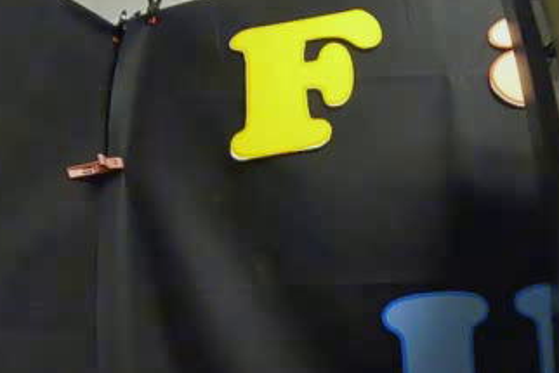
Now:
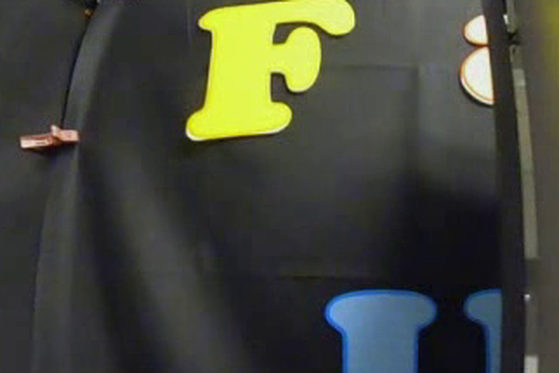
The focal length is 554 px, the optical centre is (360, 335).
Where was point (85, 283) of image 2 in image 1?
[145, 304]
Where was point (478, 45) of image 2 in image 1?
[503, 49]
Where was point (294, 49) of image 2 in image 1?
[326, 65]
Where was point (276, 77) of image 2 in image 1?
[312, 93]
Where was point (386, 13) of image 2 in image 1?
[410, 23]
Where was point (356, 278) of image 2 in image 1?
[410, 282]
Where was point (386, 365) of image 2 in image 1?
[444, 364]
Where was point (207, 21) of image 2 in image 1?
[237, 42]
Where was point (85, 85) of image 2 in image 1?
[124, 112]
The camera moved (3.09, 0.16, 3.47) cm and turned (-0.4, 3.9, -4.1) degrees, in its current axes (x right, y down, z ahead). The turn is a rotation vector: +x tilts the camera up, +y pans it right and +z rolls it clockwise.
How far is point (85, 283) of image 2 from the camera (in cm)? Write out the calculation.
In image 1: (145, 304)
Lens distortion: too large to triangulate
Depth ~ 84.0 cm
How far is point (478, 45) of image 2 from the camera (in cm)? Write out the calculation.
In image 1: (503, 49)
Lens distortion: too large to triangulate
Depth ~ 80.0 cm
